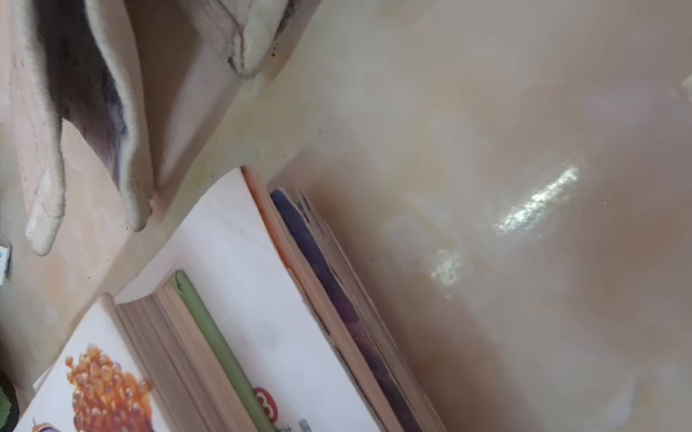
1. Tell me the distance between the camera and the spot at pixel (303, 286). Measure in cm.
Around 12.4 cm
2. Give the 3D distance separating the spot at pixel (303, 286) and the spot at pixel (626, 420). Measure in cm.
Around 8.7 cm
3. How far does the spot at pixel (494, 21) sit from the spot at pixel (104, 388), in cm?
Around 15.0 cm
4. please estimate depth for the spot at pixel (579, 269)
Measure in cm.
Around 13.3 cm
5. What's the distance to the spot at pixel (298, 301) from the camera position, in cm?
Around 12.3 cm
